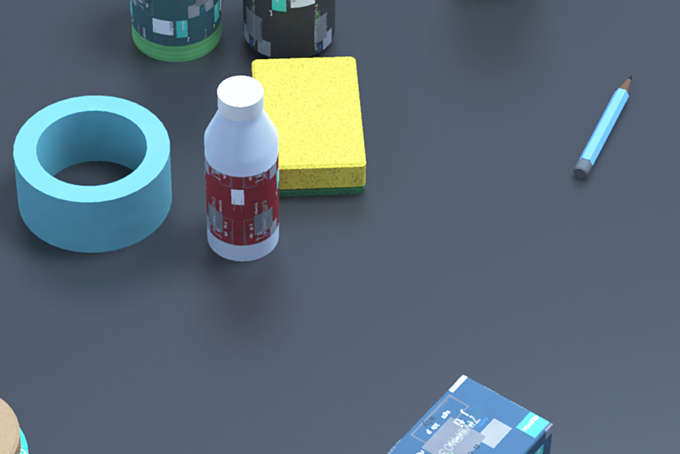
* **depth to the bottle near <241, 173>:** 1.8 meters
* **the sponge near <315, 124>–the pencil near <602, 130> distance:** 0.2 meters
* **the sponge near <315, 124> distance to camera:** 1.9 meters
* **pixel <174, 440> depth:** 1.7 meters
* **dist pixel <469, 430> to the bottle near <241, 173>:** 0.4 meters
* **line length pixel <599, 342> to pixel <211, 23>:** 0.4 meters
